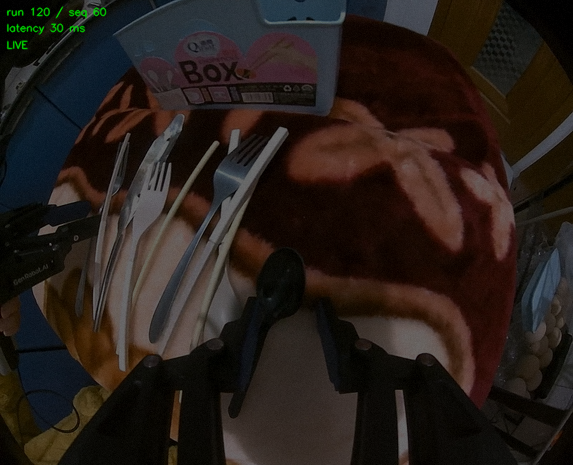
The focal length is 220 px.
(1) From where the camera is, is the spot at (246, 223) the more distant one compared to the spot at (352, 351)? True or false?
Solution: true
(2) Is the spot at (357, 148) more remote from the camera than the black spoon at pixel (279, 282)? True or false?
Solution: true
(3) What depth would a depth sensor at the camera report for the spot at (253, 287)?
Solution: approximately 129 millimetres
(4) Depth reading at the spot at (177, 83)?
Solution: approximately 136 millimetres
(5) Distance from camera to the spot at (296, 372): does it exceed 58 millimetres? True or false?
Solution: true
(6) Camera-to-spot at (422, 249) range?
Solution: approximately 124 millimetres
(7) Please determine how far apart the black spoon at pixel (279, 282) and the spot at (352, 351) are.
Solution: approximately 51 millimetres
